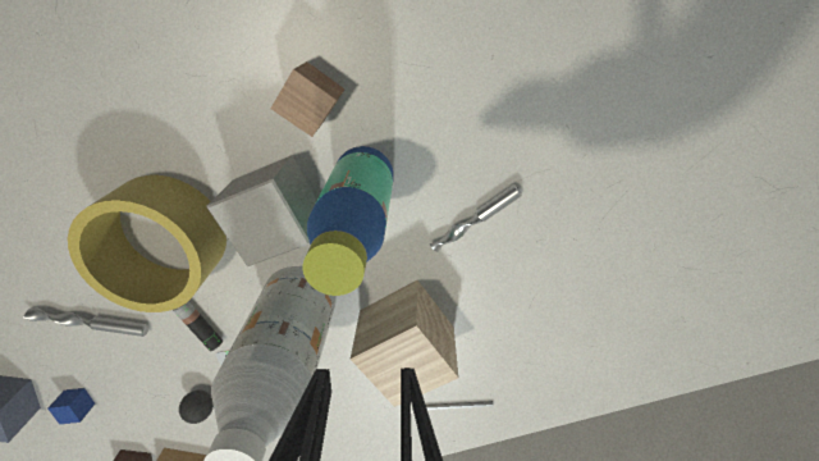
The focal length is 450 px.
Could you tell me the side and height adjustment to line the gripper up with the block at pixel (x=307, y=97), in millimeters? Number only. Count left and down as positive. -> [47, -35]
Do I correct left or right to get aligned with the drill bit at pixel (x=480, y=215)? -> right
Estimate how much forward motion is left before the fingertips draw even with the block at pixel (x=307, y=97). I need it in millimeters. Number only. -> 193
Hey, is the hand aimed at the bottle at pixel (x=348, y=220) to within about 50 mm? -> yes
